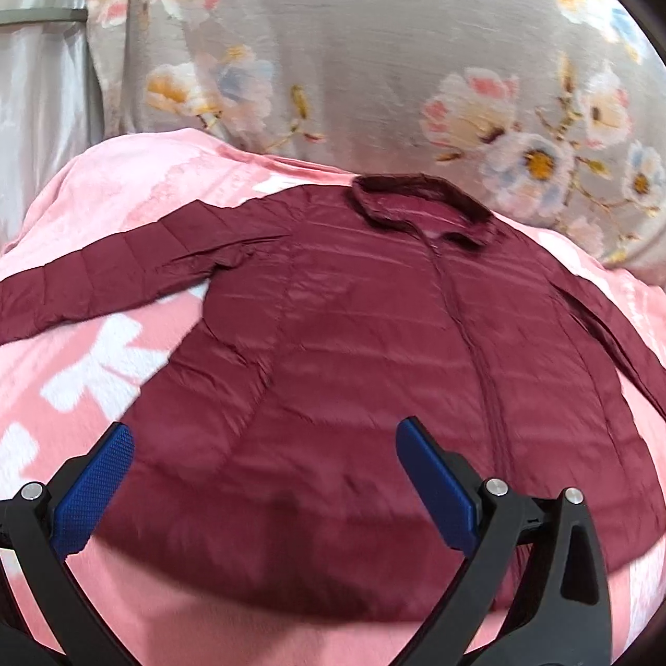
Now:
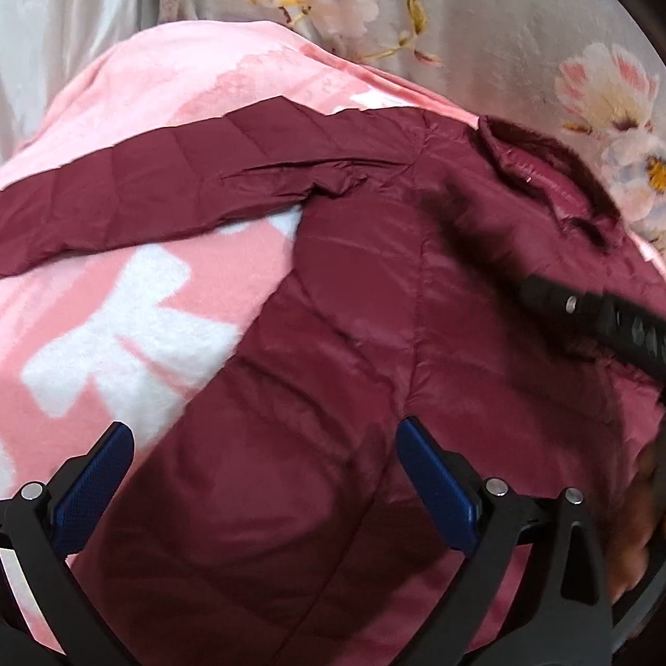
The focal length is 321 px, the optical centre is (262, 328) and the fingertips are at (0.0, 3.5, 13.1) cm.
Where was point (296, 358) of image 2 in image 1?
[200, 359]
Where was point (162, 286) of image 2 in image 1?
[125, 336]
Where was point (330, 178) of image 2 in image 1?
[227, 257]
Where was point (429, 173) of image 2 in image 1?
[304, 237]
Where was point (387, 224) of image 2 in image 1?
[263, 279]
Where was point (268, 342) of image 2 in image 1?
[185, 353]
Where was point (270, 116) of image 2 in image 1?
[188, 218]
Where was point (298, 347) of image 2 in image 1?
[202, 354]
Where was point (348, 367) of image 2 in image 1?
[232, 360]
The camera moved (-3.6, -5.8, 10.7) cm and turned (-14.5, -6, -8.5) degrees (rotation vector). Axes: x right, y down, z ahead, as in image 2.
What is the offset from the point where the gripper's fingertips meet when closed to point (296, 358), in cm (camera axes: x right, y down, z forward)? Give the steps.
Match in image 1: (200, 359)
Lens distortion: small
With the camera's turn undone = (200, 359) rotated by (14.5, 6, 8.5) degrees = (236, 271)
Disparity in y = 271 - 358 = -87 px
Pixels from centre = 271 - 328 = -57 px
Depth = (focal length · move down - pixels from centre · move ahead) / disparity = (321 · (-5.8) - (-57) · 10.7) / (-87) = (-1861.8 - (-609.9)) / (-87) = -1251.9 / (-87) = 14.4 cm
Right of the camera = (x - centre x) · depth / focal length = (296 - 262) · 14.4 / 321 = 1.5 cm
Down from the camera = (y - centre y) · depth / focal length = (358 - 328) · 14.4 / 321 = 1.3 cm
From the fingertips = (right, down, depth) - fingertips = (1.5, 1.3, 14.4) - (0.0, 3.5, 13.1) = (1.5, -2.2, 1.3) cm
Between the fingers? no
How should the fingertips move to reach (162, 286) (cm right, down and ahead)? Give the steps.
Match in image 1: (125, 336)
Lens distortion: small
With the camera's turn undone = (125, 336) rotated by (14.5, 6, 8.5) degrees = (166, 237)
Disparity in y = 237 - 286 = -49 px
Pixels from centre = 237 - 328 = -91 px
Depth = (focal length · move down - pixels from centre · move ahead) / disparity = (321 · (-5.8) - (-91) · 10.7) / (-49) = (-1861.8 - (-973.7)) / (-49) = -888.1 / (-49) = 18.1 cm
Right of the camera ≈ -5.9 cm
Down from the camera ≈ -2.4 cm
From the fingertips = (right, down, depth) - fingertips = (-5.9, -2.4, 18.1) - (0.0, 3.5, 13.1) = (-5.9, -5.9, 5.0) cm
Between the fingers? no
